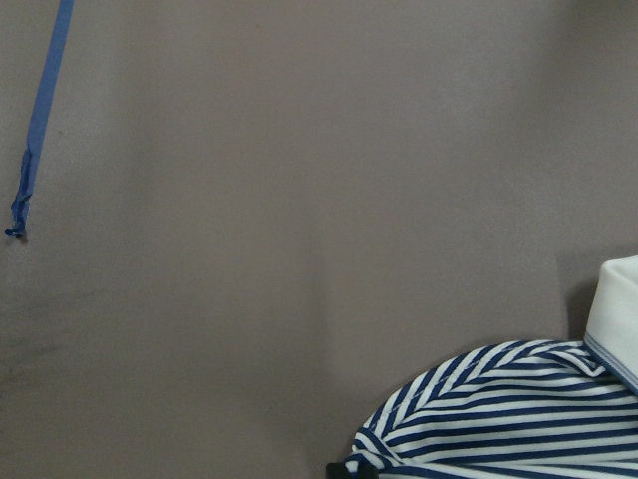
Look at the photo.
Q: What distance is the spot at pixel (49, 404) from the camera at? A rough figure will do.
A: 8 in.
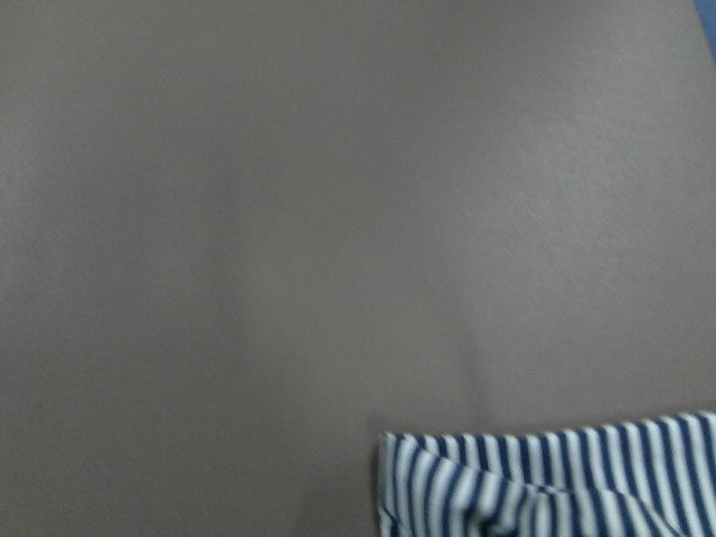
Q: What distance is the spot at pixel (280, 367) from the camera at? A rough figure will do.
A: 7 in.
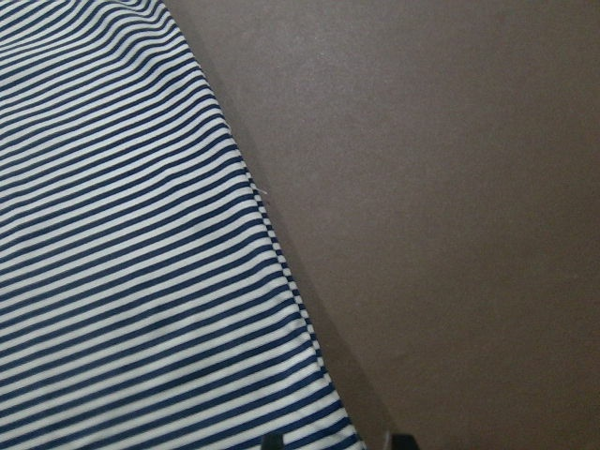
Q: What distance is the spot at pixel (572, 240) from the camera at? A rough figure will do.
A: 7 in.
